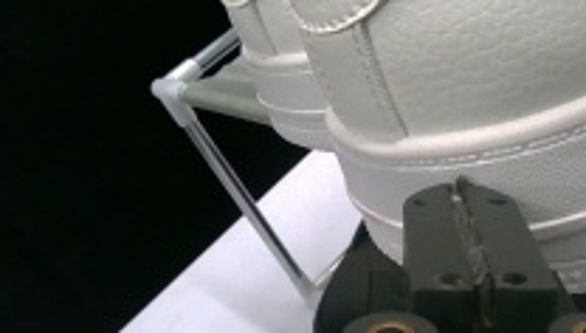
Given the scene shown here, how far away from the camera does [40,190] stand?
123.2 centimetres

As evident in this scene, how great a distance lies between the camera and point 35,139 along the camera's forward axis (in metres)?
1.208

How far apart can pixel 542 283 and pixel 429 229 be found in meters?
0.021

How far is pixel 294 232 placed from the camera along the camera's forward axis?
0.521 metres

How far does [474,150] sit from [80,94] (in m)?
1.193

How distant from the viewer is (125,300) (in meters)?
1.353

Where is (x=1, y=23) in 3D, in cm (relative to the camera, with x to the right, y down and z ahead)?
(-47.7, -23.5, 113.5)

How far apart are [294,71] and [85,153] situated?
3.697ft

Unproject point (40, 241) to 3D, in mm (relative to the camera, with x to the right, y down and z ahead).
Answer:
(-468, 144, 1254)

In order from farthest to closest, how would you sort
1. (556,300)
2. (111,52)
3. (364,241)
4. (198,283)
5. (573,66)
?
1. (111,52)
2. (198,283)
3. (364,241)
4. (573,66)
5. (556,300)

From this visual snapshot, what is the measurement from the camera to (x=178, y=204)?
53.22 inches

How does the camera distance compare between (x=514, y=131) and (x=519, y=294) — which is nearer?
(x=519, y=294)

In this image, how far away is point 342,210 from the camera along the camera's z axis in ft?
1.681

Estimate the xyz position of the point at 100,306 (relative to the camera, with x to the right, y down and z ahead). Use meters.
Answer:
(-0.388, 0.289, 1.333)

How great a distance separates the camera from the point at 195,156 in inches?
52.90

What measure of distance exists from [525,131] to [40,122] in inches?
47.37

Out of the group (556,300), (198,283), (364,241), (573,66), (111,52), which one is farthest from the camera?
(111,52)

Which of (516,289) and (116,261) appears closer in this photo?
(516,289)

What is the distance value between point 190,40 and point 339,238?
2.940ft

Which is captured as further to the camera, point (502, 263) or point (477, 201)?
point (477, 201)

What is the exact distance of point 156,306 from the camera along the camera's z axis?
0.544m

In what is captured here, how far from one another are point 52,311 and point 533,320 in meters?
1.347

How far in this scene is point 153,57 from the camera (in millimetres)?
1267
